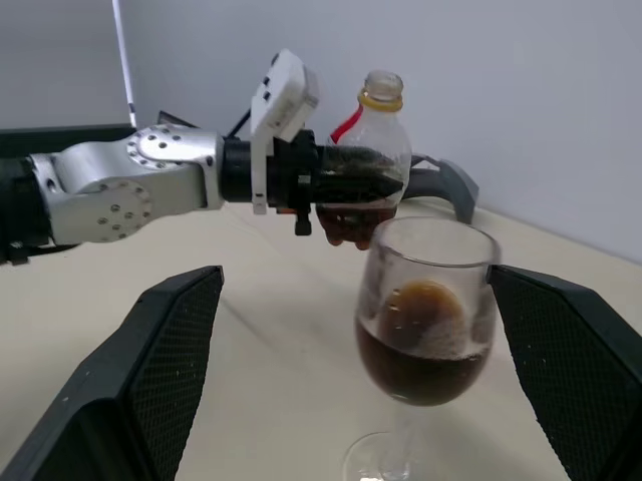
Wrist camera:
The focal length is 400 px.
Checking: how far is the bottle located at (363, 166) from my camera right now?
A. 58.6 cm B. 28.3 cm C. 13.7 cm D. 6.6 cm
B
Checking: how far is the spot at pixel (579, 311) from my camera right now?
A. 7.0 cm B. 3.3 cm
A
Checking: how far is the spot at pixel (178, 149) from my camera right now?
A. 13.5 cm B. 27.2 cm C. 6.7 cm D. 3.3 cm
B
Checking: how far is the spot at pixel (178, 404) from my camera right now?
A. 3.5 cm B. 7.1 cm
B
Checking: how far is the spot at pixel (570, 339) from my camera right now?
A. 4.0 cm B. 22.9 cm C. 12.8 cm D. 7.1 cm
D
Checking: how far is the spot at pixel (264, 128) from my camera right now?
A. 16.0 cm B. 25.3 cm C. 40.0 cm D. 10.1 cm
B
